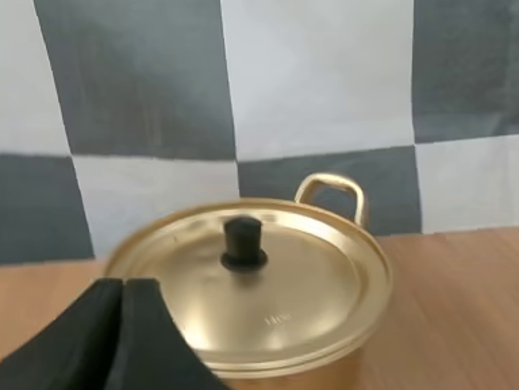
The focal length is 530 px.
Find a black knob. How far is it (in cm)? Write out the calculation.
Location: (245, 255)
Edges: (243, 215), (243, 270)
Span in the image = 270 - 215 = 55 px
Real span ≈ 3.2 cm
Distance from the camera = focal length · real span / span in the image = 530 · 3.2 / 55 = 30.8 cm
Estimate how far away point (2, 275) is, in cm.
47.0
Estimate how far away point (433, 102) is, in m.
0.451
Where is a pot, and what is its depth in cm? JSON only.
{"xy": [277, 286], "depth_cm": 29.4}
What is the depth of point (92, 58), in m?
0.462
